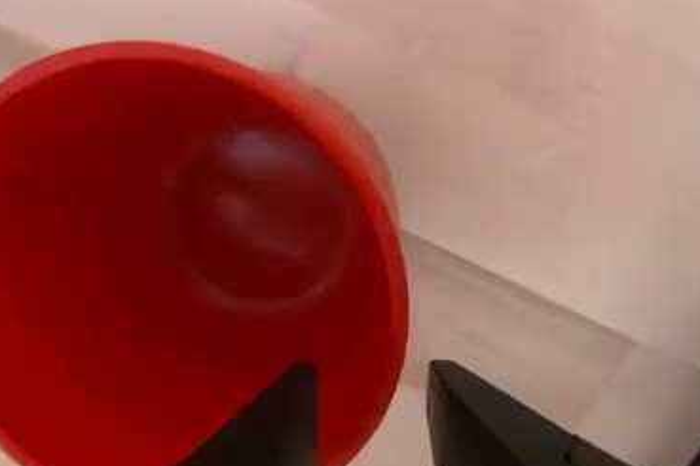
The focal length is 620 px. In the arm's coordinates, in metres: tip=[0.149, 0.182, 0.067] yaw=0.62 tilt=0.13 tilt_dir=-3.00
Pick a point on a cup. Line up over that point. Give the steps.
Cup: at (158, 239)
Where the gripper would land: (391, 256)
Offset right in the image ~ -0.065 m
Offset up in the image ~ 0.009 m
Image right, in the arm's axes = (cos(yaw), sin(yaw)) = (cos(0.62), sin(0.62)) = (0.814, 0.581)
Image up, in the arm's axes = (-sin(yaw), cos(yaw)) = (-0.581, 0.814)
Move = offset right * image right + offset up * image up = -0.065 * (0.814, 0.581) + 0.009 * (-0.581, 0.814) = (-0.058, -0.030) m
New position = tip + move = (0.149, 0.182) + (-0.058, -0.030) = (0.091, 0.152) m
Length of the move = sqrt((-0.058)**2 + (-0.030)**2) = 0.065 m
Lined up before moving (within 0.02 m)? 0.065 >= 0.02, so no
